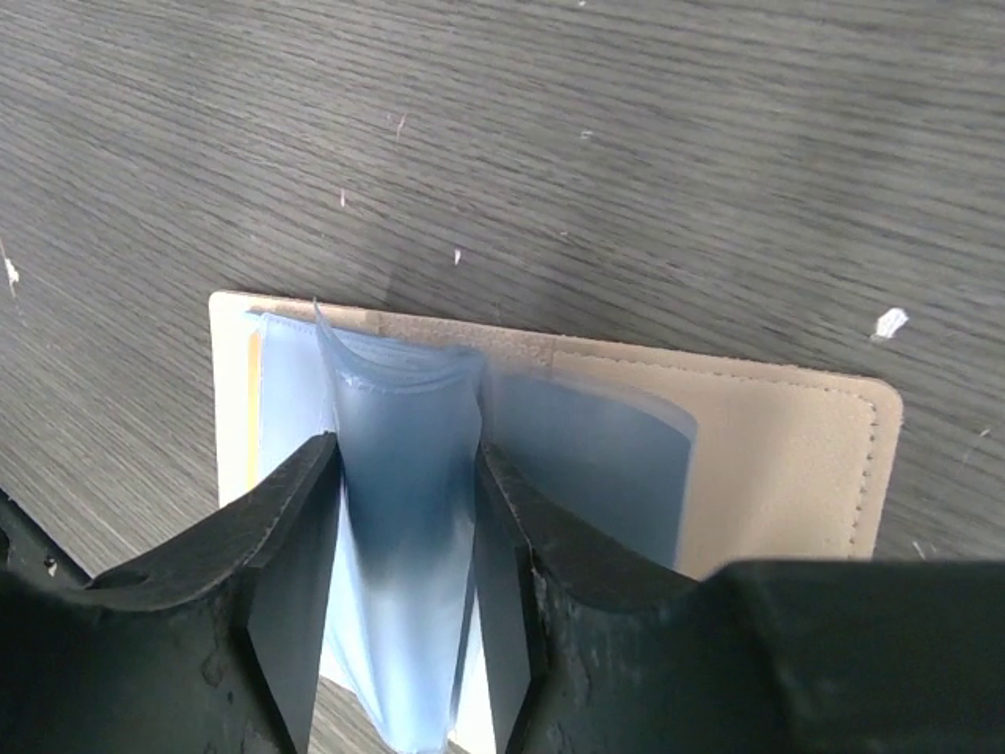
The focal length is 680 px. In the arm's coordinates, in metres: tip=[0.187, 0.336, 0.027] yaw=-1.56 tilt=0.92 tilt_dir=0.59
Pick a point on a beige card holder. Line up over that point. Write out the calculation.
Beige card holder: at (798, 424)
Where the gripper would land: (398, 456)
Offset right in the image ≈ 0.075 m
Offset up in the image ≈ 0.014 m
Image right, in the arm's axes = (cos(yaw), sin(yaw)) = (cos(-1.56), sin(-1.56)) = (0.011, -1.000)
Image up, in the arm's axes = (-sin(yaw), cos(yaw)) = (1.000, 0.011)
Move = offset right × image right + offset up × image up = 0.075 × (0.011, -1.000) + 0.014 × (1.000, 0.011) = (0.015, -0.075) m
Target = tip + move = (0.187, 0.336) + (0.015, -0.075) = (0.202, 0.261) m
Length of the move = √(0.015² + (-0.075)²) = 0.076 m
Already lined up (within 0.02 m)? 0.076 ≥ 0.02, so no
